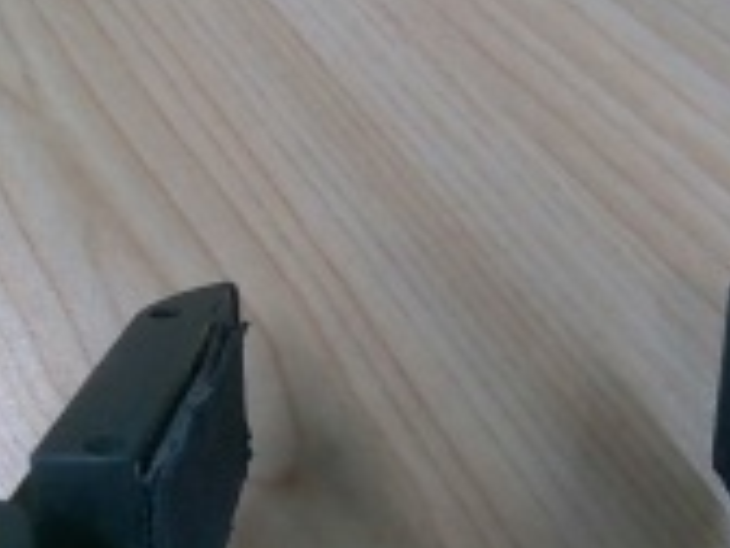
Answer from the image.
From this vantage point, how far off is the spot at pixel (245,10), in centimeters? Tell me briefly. The camera sees the spot at pixel (245,10) at a depth of 14.5cm.
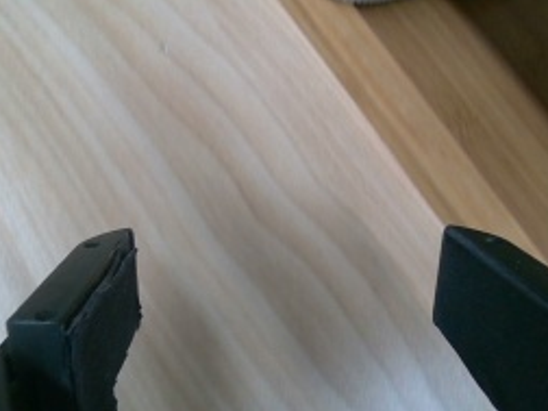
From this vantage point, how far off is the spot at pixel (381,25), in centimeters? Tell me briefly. The camera sees the spot at pixel (381,25) at a depth of 20.6cm.
